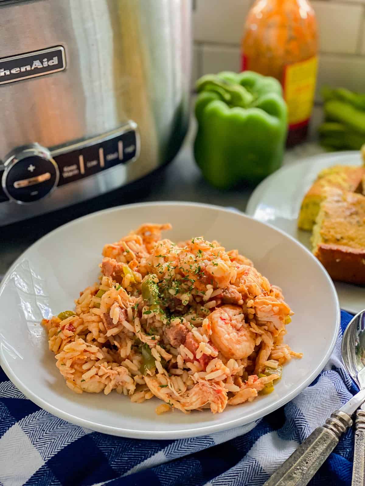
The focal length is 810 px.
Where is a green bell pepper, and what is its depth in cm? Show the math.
Location: (239, 127)
Edge pixels: (235, 184), (243, 72)
Size in pixels = √((243 − 235)² + (184 − 72)²) = 112 px
Real size ≈ 10.0 cm
Depth = focal length × real size ÷ size in pixels = 810 × 10.0 ÷ 112 = 72.3 cm
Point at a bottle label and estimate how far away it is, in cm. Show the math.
Location: (299, 91)
Edge pixels: (295, 127), (303, 60)
Size in pixels = √((303 − 295)² + (127 − 60)²) = 67 px
Real size ≈ 6.3 cm
Depth = focal length × real size ÷ size in pixels = 810 × 6.3 ÷ 67 = 76.2 cm
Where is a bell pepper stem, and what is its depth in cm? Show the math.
Location: (226, 91)
Edge pixels: (198, 80), (252, 101)
Size in pixels = √((252 − 198)² + (101 − 80)²) = 58 px
Real size ≈ 5.2 cm
Depth = focal length × real size ÷ size in pixels = 810 × 5.2 ÷ 58 = 72.6 cm
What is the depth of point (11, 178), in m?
0.591
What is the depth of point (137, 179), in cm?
66.6
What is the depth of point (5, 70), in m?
0.554
